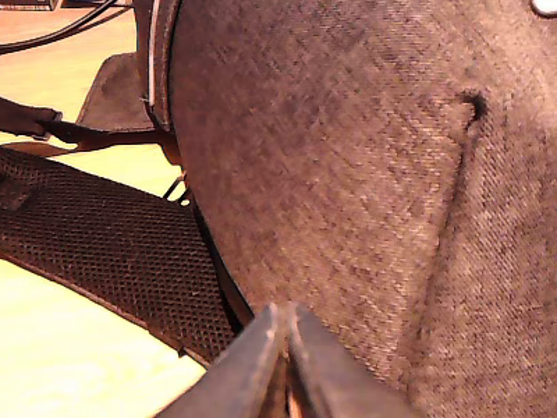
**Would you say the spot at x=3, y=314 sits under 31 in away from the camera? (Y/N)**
Y.

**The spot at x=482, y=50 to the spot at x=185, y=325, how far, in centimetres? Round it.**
20

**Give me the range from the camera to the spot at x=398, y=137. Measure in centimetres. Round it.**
20

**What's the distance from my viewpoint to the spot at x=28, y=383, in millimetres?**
324

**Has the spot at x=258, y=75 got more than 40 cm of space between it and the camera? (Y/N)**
N.

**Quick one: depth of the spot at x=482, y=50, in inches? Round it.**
8

